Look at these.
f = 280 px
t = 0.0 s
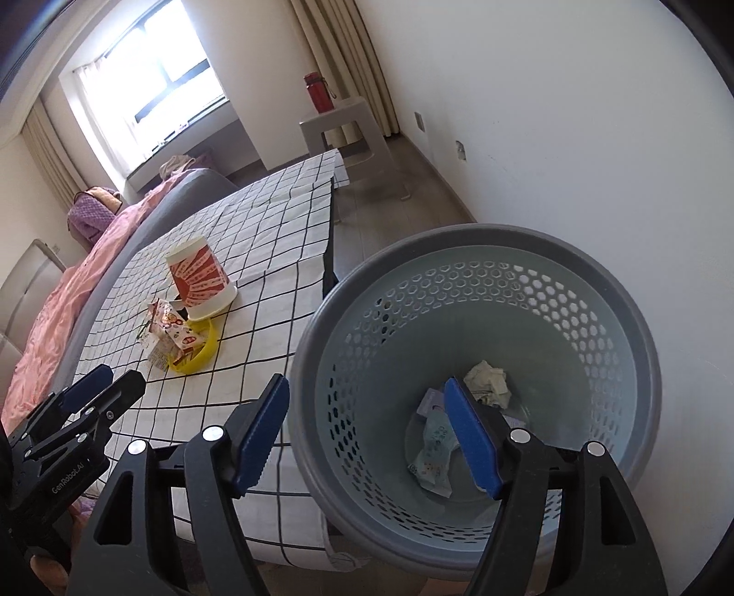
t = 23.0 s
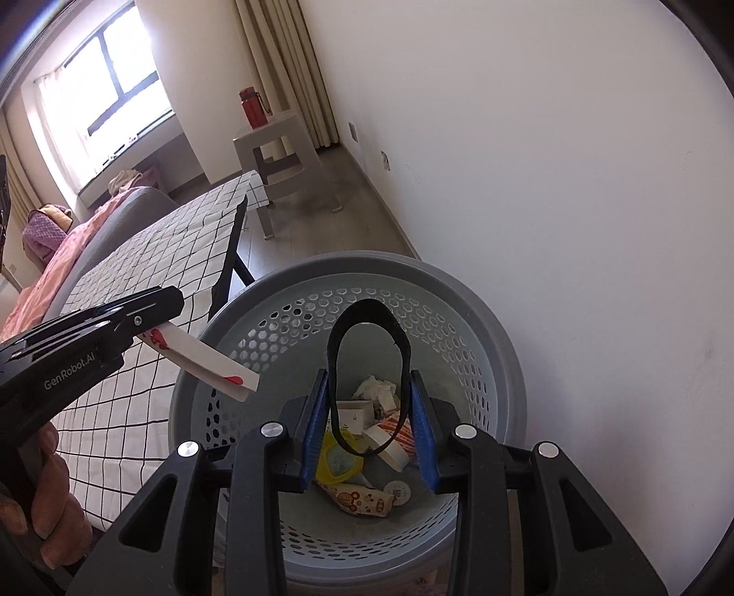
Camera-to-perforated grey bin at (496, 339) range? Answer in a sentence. The perforated grey bin at (496, 339) lies at roughly 167 mm from the camera.
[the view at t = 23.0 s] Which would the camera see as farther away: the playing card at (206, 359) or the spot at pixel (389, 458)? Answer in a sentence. When the playing card at (206, 359) and the spot at pixel (389, 458) are compared by camera distance, the farther is the spot at pixel (389, 458).
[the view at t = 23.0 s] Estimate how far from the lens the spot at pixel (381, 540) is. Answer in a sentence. The spot at pixel (381, 540) has a depth from the camera of 162 mm.
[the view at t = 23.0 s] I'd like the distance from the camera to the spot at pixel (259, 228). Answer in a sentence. The range from the camera to the spot at pixel (259, 228) is 1230 mm.
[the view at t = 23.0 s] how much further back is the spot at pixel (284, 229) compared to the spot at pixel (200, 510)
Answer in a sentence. Measured from the camera, the spot at pixel (284, 229) sits behind the spot at pixel (200, 510) by 1123 mm.
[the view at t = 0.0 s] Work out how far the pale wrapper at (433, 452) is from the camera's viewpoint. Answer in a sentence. Along the camera's viewing axis, the pale wrapper at (433, 452) is 332 mm out.
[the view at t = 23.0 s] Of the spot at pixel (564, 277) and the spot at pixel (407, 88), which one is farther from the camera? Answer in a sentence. Between the spot at pixel (564, 277) and the spot at pixel (407, 88), the one that lies farther from the camera is the spot at pixel (407, 88).
